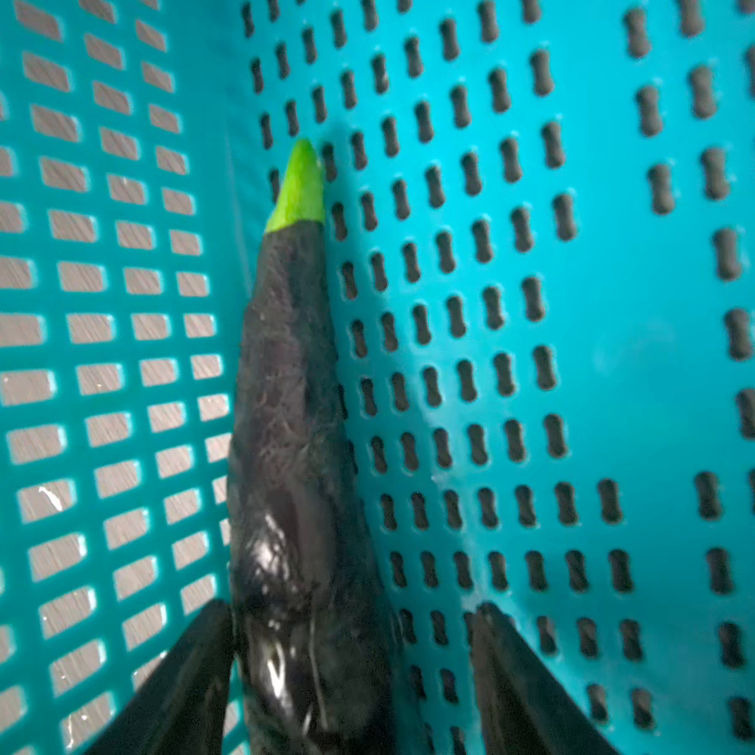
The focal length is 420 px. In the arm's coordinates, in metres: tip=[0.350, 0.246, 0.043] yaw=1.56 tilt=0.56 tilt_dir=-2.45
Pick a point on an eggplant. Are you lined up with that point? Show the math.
Eggplant: at (292, 425)
Where the gripper would land: (373, 613)
Error right in the picture ≈ -0.019 m
Error up in the picture ≈ 0.041 m
Picture right, in the arm's axes = (cos(yaw), sin(yaw)) = (cos(1.56), sin(1.56)) = (0.011, 1.000)
Picture up, in the arm's axes = (-sin(yaw), cos(yaw)) = (-1.000, 0.011)
Move = error right × picture right + error up × picture up = -0.019 × (0.011, 1.000) + 0.041 × (-1.000, 0.011) = (-0.041, -0.019) m
Target = tip + move = (0.350, 0.246) + (-0.041, -0.019) = (0.309, 0.227) m
Length of the move = √((-0.041)² + (-0.019)²) = 0.045 m
Lined up (within 0.02 m)? 0.045 ≥ 0.02, so no
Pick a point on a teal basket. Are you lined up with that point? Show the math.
Teal basket: at (631, 326)
Where the gripper would land: (373, 613)
Error right in the picture ≈ 0.053 m
Error up in the picture ≈ 0.063 m
Picture right, in the arm's axes = (cos(yaw), sin(yaw)) = (cos(1.56), sin(1.56)) = (0.011, 1.000)
Picture up, in the arm's axes = (-sin(yaw), cos(yaw)) = (-1.000, 0.011)
Move = error right × picture right + error up × picture up = 0.053 × (0.011, 1.000) + 0.063 × (-1.000, 0.011) = (-0.062, 0.054) m
Target = tip + move = (0.350, 0.246) + (-0.062, 0.054) = (0.288, 0.300) m
Length of the move = √((-0.062)² + 0.054²) = 0.082 m
Lined up (within 0.02 m)? 0.082 ≥ 0.02, so no
